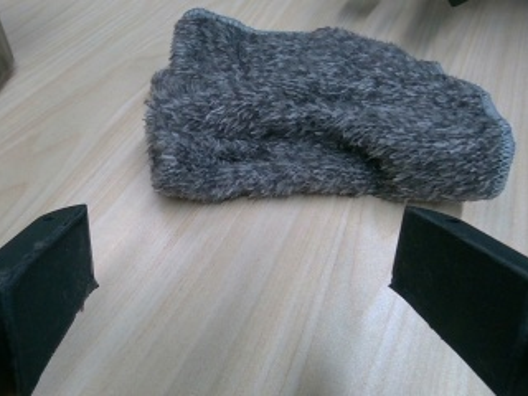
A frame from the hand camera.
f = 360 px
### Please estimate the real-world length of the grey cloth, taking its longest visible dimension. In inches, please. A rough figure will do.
6

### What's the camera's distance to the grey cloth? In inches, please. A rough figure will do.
7

